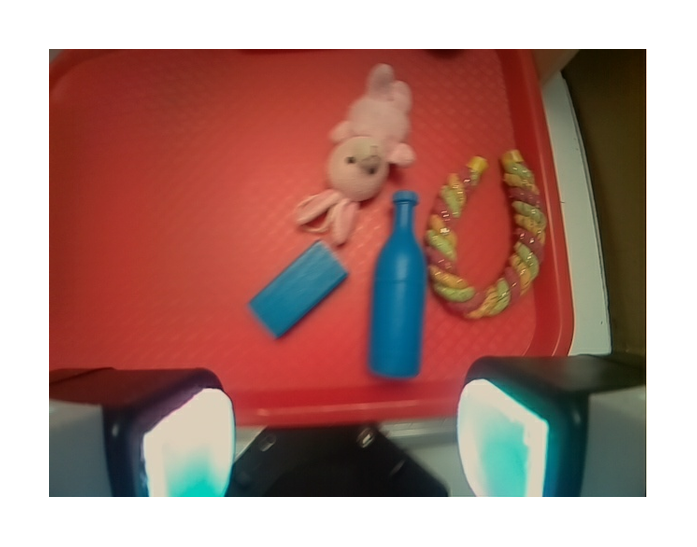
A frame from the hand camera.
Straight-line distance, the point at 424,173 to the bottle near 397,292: 0.091 metres.
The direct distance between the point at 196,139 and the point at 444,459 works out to 0.278 metres.
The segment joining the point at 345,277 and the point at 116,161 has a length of 0.189 metres.
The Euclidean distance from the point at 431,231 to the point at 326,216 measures 0.069 metres.
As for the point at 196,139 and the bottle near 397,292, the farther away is the point at 196,139.
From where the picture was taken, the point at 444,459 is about 0.192 metres away.
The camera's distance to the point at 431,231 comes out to 0.197 metres.
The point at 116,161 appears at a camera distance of 0.215 metres.
